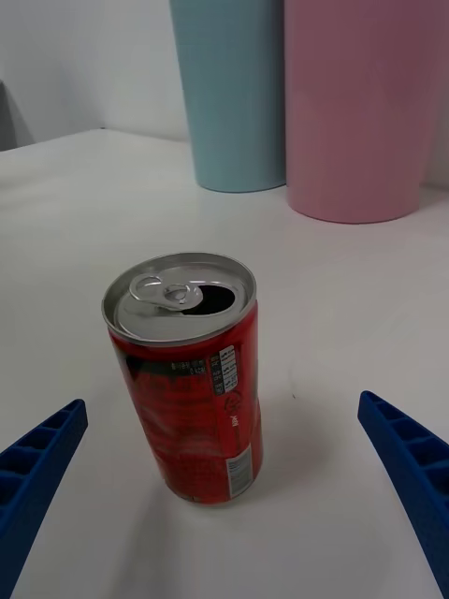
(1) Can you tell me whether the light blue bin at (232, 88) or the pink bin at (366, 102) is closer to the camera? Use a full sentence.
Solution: Weighing the light blue bin at (232, 88) against the pink bin at (366, 102) for camera distance, the nearer is the pink bin.
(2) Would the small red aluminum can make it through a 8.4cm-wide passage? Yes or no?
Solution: Yes
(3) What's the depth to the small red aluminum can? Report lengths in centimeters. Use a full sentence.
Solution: The depth at the small red aluminum can is 11.4cm.
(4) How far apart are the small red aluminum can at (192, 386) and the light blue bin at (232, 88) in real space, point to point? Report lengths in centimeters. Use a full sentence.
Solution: The straight-line distance between the small red aluminum can and the light blue bin at (232, 88) is 40.0cm.
